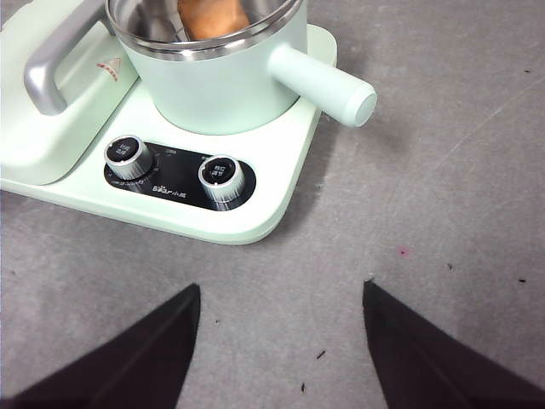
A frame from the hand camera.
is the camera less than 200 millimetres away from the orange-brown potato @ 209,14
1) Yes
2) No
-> 2
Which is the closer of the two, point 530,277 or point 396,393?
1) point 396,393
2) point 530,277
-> 1
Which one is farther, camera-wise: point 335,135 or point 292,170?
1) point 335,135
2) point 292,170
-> 1
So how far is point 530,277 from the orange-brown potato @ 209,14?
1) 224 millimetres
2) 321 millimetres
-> 2
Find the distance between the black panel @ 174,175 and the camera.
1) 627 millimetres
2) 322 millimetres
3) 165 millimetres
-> 2
